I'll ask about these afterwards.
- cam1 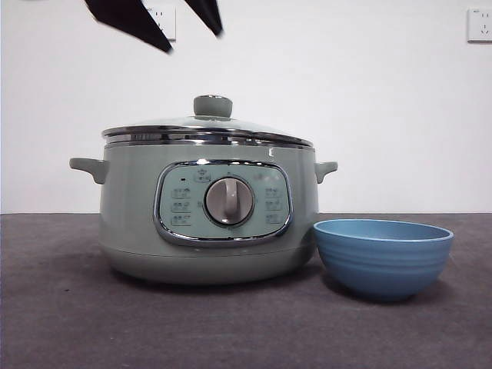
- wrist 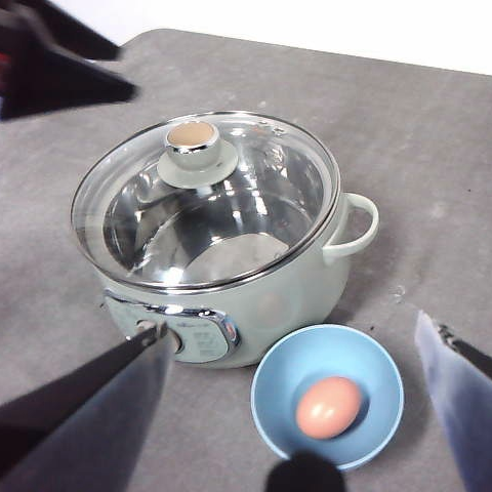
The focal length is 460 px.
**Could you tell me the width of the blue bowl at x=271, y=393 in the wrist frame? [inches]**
4.7 inches.

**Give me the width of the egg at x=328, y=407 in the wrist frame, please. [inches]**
1.8 inches.

